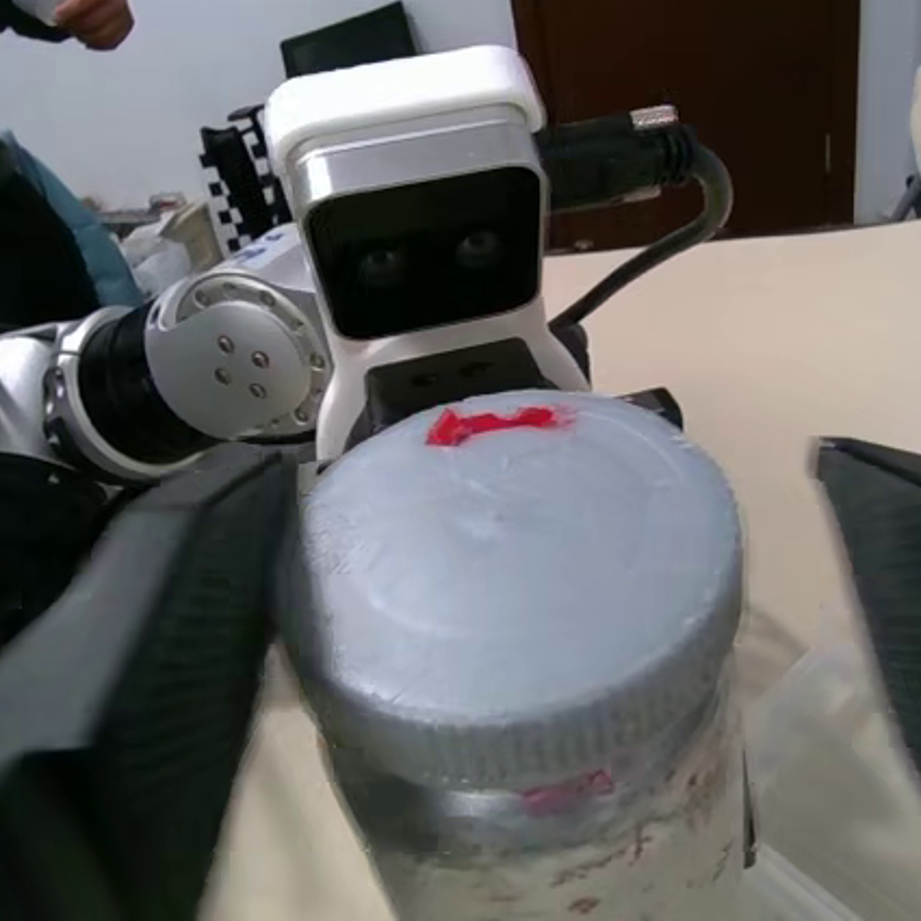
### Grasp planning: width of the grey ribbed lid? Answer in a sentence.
I'd put it at 1.8 inches.

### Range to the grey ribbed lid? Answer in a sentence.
The camera is 3.2 inches from the grey ribbed lid.

